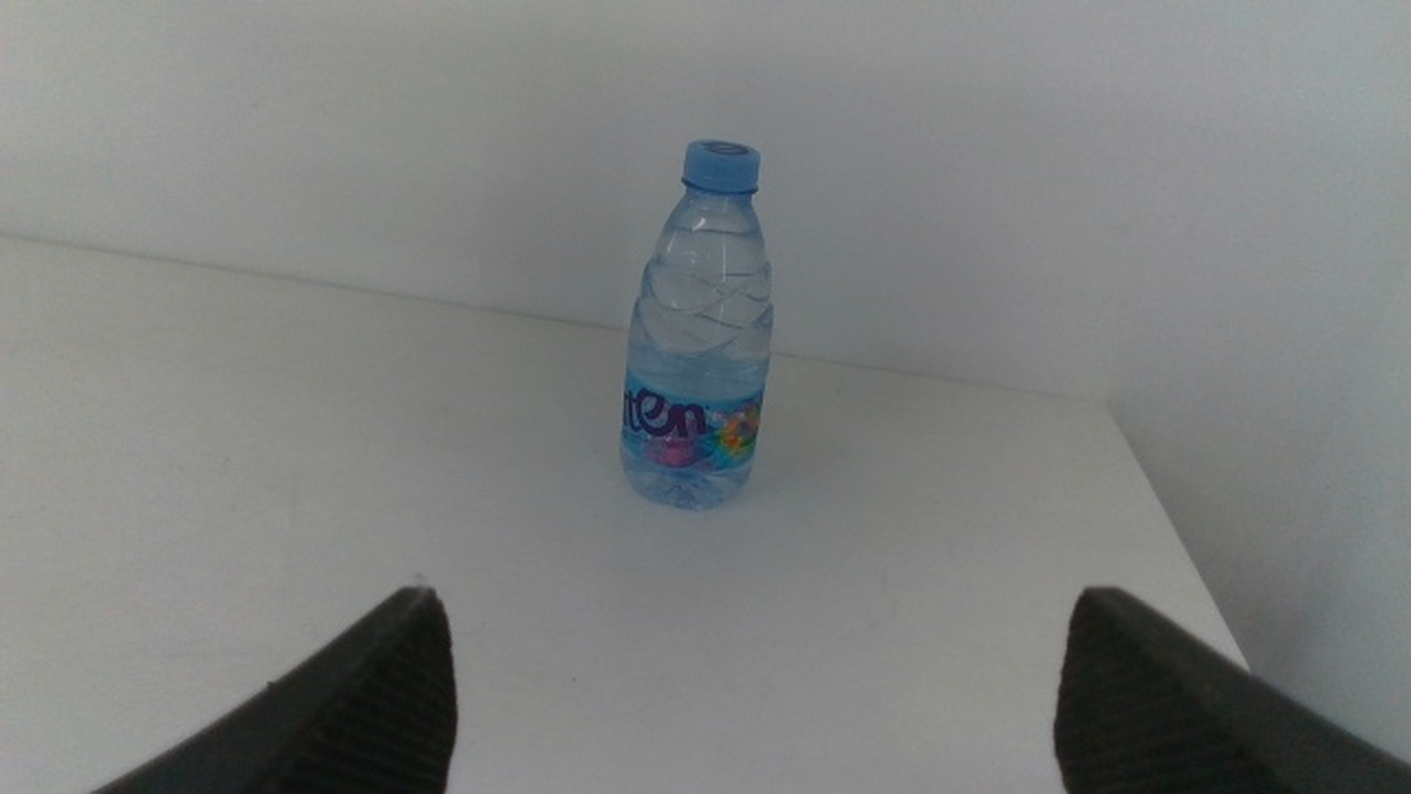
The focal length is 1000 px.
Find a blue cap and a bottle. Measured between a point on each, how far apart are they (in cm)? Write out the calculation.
Blue cap: pixel (722, 164), depth ≈ 39.9 cm
Bottle: pixel (702, 312), depth ≈ 42.2 cm
Offset across the image ≈ 5.8 cm
Depth offset = 42.2 - 39.9 = 2.3 cm
Total distance = √(offset across the image² + depth offset²) = √(5.8² + 2.3²) = 6.2 cm
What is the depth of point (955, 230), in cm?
60.7
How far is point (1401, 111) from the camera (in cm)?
54.9
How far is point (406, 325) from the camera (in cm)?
61.7
